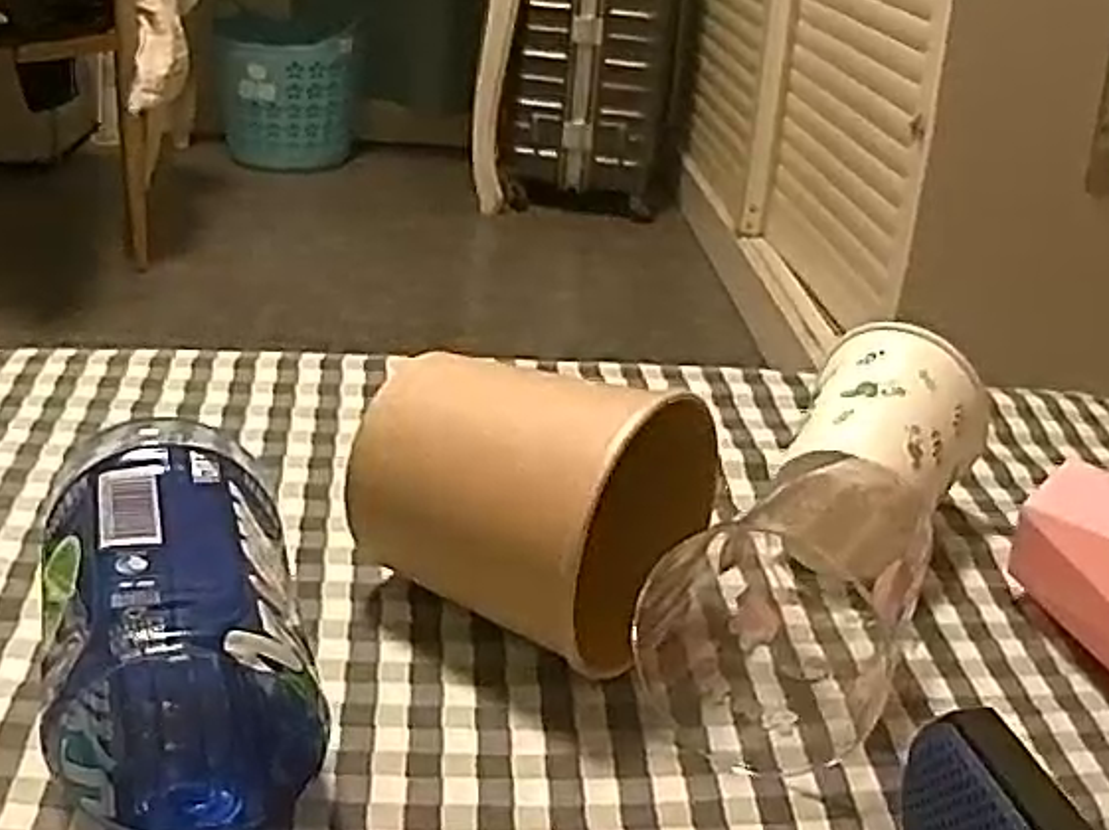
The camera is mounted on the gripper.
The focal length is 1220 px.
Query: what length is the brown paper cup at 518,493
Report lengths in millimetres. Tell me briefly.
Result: The length of the brown paper cup at 518,493 is about 102mm.
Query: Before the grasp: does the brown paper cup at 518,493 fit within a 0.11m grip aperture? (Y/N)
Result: Y
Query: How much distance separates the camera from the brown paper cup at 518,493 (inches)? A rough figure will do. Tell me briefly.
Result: Looking through the camera, the brown paper cup at 518,493 is about 13in away.
